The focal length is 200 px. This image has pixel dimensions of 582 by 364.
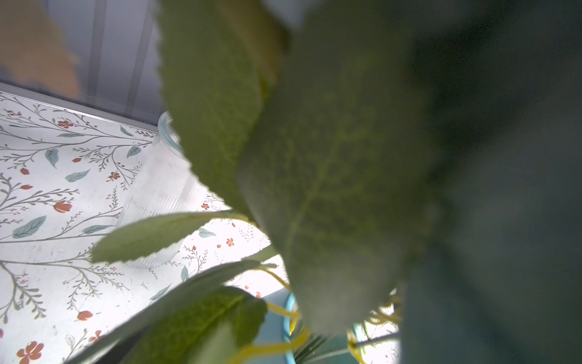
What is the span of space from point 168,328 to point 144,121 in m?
0.500

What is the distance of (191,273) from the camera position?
1.018ft

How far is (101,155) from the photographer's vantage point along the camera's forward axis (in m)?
0.331

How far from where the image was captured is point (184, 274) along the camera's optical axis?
303 mm

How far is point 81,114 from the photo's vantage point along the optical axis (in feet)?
1.156

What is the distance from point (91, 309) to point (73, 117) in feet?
0.966

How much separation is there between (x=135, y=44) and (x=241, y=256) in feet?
1.279

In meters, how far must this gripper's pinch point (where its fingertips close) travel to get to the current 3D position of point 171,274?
0.274

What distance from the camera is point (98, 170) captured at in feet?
1.034

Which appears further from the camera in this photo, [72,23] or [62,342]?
[72,23]

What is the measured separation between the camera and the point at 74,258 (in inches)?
9.53

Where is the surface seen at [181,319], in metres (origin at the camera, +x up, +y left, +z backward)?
(-0.047, 0.040, -0.074)

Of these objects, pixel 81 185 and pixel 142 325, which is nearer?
pixel 142 325

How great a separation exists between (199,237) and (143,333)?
30.6 cm

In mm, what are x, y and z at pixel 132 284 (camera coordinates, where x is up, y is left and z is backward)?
(-122, 204, -261)

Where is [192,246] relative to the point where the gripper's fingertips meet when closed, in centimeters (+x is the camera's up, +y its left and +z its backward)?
(-4.7, 16.3, -24.1)

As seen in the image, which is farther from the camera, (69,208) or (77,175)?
(77,175)

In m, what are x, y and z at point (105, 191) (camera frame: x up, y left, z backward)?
(-0.013, 0.278, -0.305)

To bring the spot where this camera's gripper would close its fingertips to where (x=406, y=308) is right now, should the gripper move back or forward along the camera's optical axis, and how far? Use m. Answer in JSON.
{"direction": "back", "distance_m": 0.035}

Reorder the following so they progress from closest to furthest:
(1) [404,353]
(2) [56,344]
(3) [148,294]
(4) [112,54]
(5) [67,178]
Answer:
(1) [404,353], (2) [56,344], (3) [148,294], (5) [67,178], (4) [112,54]

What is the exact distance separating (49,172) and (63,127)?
86mm

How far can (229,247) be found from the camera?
14.74 inches

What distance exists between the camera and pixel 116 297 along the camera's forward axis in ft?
0.801

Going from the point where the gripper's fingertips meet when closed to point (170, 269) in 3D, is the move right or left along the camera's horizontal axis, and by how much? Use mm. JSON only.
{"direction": "left", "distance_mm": 175}

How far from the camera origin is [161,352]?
65 mm

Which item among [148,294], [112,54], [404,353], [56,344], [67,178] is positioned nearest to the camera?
[404,353]

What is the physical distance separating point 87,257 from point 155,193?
5.47 inches
